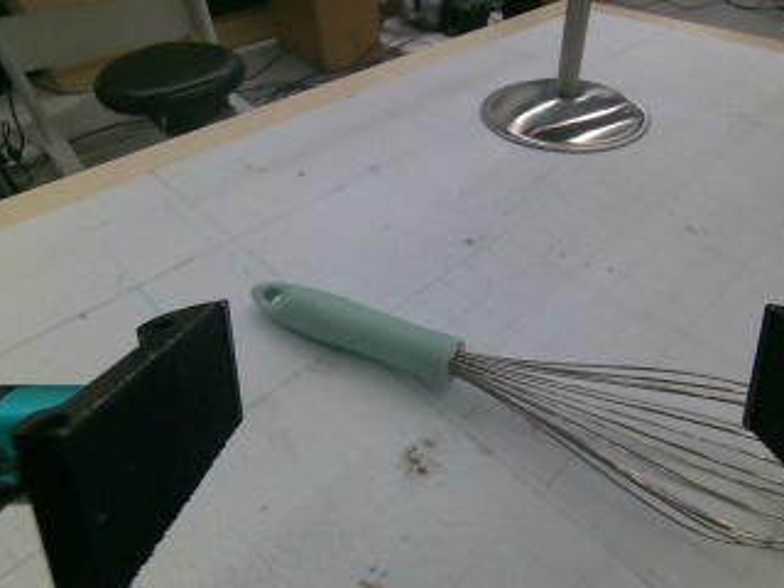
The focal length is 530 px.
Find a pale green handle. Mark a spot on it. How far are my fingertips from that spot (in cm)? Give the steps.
Where the fingertips would meet: pixel (484, 329), depth ≈ 11.4 cm
Pale green handle: pixel (361, 331), depth ≈ 26.3 cm
Forward = object depth − fingertip depth = 26.3 − 11.4 = 14.9 cm
Right of the fingertips ≈ -4.8 cm
Down from the fingertips ≈ 1.1 cm
Straight-line distance = √(forward² + right² + down²) = √(14.9² + (-4.8)² + 1.1²) = 15.7 cm
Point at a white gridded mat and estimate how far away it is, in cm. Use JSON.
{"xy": [777, 184], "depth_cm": 39.0}
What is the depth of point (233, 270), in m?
0.33
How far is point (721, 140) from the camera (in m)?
0.44
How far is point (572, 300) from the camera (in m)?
0.30
